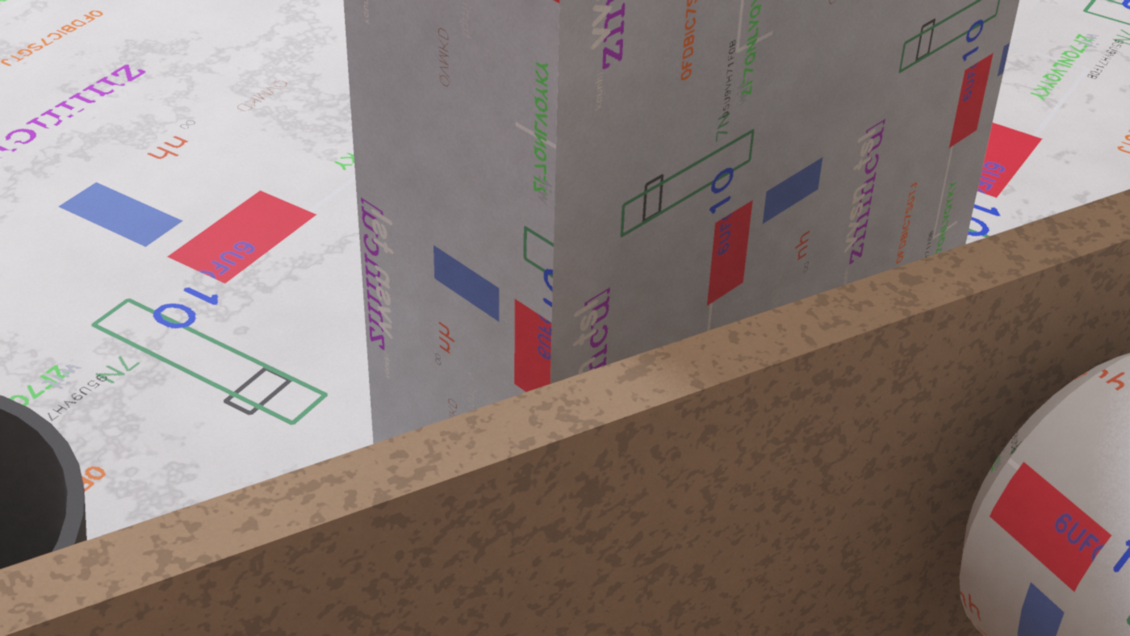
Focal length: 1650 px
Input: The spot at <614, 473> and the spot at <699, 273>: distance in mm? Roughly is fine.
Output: 101 mm
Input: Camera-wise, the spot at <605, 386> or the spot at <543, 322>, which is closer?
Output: the spot at <605, 386>
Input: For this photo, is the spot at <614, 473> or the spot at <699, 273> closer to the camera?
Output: the spot at <614, 473>
